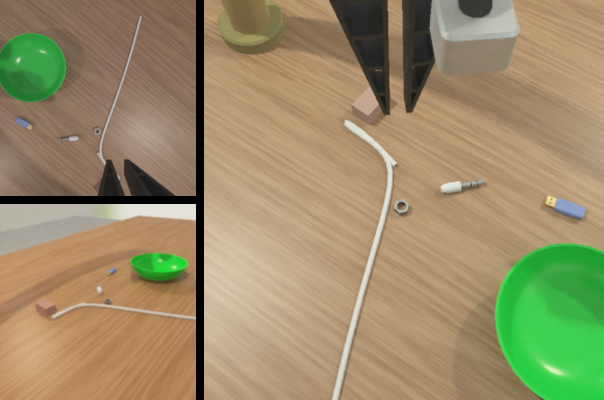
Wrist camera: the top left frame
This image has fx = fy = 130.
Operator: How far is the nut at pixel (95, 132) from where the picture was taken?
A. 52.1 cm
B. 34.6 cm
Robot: B. 34.6 cm
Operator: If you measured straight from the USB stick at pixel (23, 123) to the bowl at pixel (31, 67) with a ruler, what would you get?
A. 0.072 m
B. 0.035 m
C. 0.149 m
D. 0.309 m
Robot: C. 0.149 m
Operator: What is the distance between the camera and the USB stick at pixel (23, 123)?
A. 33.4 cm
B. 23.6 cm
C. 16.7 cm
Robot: A. 33.4 cm
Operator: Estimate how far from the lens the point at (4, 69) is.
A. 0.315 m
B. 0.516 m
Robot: A. 0.315 m
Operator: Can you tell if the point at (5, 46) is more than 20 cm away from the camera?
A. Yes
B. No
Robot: A. Yes
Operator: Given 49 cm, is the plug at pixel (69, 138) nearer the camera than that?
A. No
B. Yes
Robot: B. Yes
